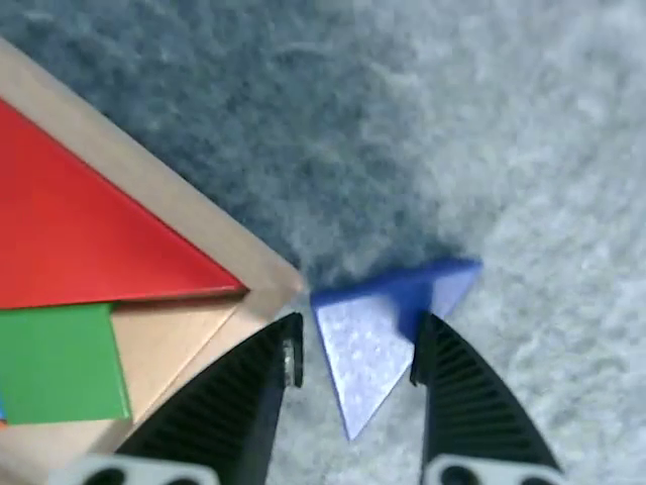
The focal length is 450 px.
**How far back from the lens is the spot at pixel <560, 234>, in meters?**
0.126 meters

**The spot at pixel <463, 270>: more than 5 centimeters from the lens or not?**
yep

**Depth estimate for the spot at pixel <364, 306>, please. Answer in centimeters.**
12.7 centimeters

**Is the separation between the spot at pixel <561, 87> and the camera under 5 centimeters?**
nope

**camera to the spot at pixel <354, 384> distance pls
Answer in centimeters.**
13.4 centimeters

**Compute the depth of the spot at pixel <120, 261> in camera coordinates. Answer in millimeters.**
116 millimeters

